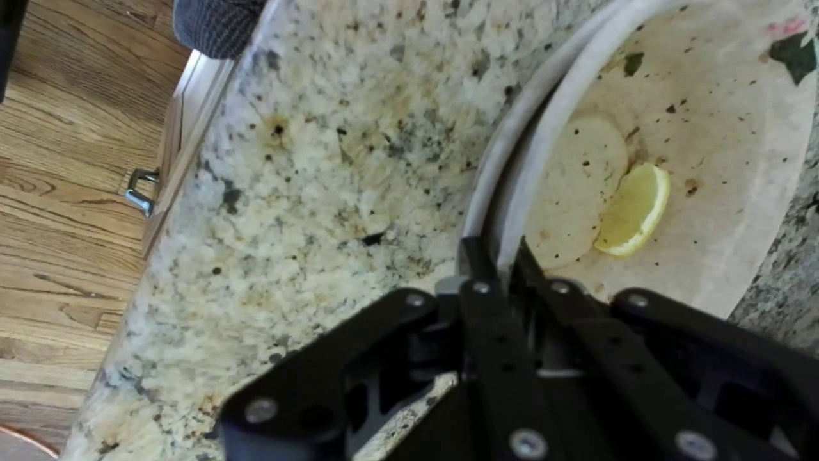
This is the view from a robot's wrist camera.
Operator: The lemon wedge at x=633, y=210: how wide?
Robot: 28mm
Operator: Guess the length of the lemon wedge at x=633, y=210.
Robot: 54mm
Operator: Distance of the lemon wedge at x=633, y=210 from the lens?
Robot: 263mm
